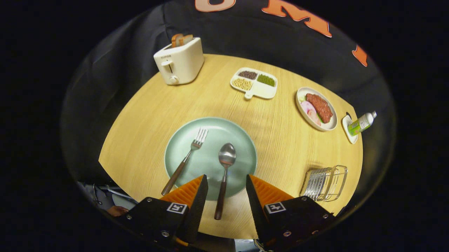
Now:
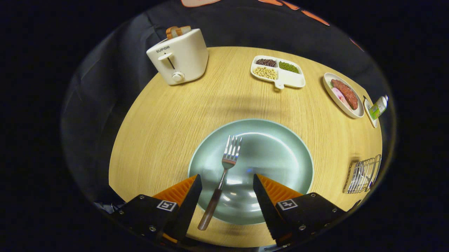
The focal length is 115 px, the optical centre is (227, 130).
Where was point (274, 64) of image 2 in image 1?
[254, 76]
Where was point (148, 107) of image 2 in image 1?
[147, 100]
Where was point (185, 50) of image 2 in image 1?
[182, 59]
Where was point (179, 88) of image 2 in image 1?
[173, 87]
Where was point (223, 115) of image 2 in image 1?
[200, 114]
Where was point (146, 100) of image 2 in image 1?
[145, 93]
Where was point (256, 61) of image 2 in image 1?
[239, 73]
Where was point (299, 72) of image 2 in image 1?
[274, 85]
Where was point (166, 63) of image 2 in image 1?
[166, 67]
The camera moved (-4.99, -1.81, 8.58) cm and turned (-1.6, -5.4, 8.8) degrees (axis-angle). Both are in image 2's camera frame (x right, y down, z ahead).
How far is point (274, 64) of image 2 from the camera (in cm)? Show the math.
In image 1: (254, 76)
Lens distortion: too large to triangulate
Depth ≈ 29.7 cm
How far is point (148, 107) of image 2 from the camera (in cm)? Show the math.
In image 1: (147, 100)
Lens distortion: too large to triangulate
Depth ≈ 30.1 cm
